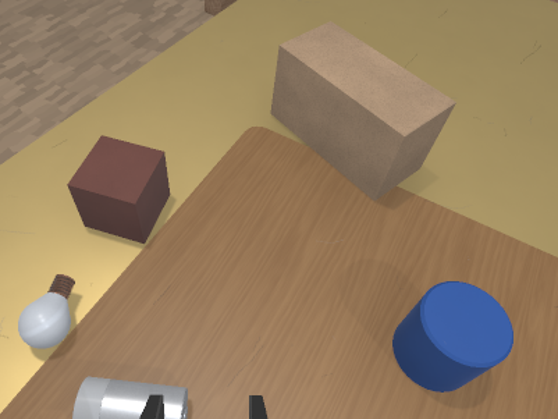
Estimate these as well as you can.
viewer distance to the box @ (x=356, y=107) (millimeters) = 291
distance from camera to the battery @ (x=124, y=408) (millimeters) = 202
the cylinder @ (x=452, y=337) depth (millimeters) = 222
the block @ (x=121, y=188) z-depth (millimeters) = 256
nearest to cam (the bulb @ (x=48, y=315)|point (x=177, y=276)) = bulb @ (x=48, y=315)
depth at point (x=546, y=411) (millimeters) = 253
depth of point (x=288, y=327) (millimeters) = 262
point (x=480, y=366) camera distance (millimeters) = 216
